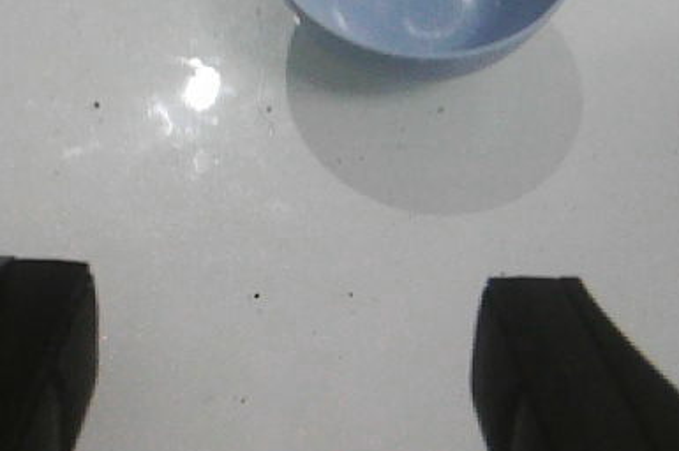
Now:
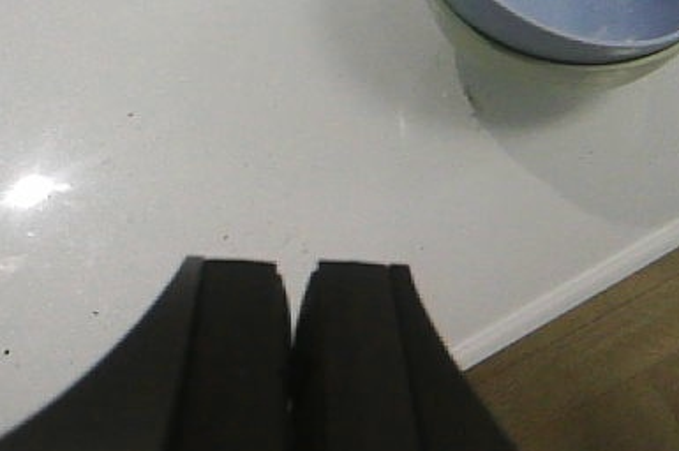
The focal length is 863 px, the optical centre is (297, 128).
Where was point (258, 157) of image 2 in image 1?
[558, 205]
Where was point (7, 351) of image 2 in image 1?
[257, 295]
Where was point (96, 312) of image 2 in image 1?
[350, 295]
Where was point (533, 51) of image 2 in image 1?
out of view
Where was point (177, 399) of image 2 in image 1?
on the gripper
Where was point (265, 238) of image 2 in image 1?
hidden
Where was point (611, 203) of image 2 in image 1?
out of view
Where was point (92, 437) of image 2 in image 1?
on the gripper
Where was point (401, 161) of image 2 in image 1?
out of view
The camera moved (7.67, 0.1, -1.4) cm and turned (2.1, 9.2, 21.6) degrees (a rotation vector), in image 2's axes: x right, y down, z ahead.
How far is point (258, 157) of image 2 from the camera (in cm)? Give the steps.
In image 1: (558, 205)
Lens distortion: small
With the camera's turn undone = (558, 205) rotated by (-2.1, -9.2, -21.6) degrees = (431, 160)
Disparity in x = 431 - 258 = 173 px
Pixels from centre = 431 - 297 = 134 px
Depth = (focal length * move right - pixels from centre * move ahead) / disparity = (863 * 7.67 - 134 * (-1.4)) / 173 = (6619.21 - (-187.6)) / 173 = 6806.81 / 173 = 39.3 cm
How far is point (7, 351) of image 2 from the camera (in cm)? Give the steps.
In image 1: (257, 295)
Lens distortion: small
With the camera's turn undone = (257, 295) rotated by (-2.1, -9.2, -21.6) degrees = (191, 359)
Disparity in x = 191 - 7 = 184 px
Pixels from centre = 191 - 297 = -106 px
Depth = (focal length * move right - pixels from centre * move ahead) / disparity = (863 * 7.67 - (-106) * (-1.4)) / 184 = (6619.21 - 148.4) / 184 = 6470.81 / 184 = 35.2 cm
